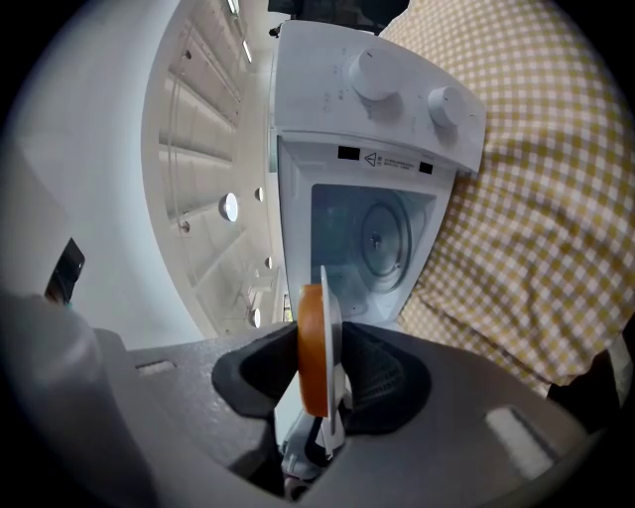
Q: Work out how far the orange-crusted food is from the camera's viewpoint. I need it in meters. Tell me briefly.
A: 0.086 m, roughly.
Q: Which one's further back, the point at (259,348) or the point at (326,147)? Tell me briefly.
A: The point at (326,147) lies farther out.
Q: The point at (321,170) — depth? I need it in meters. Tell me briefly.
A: 0.133 m, roughly.
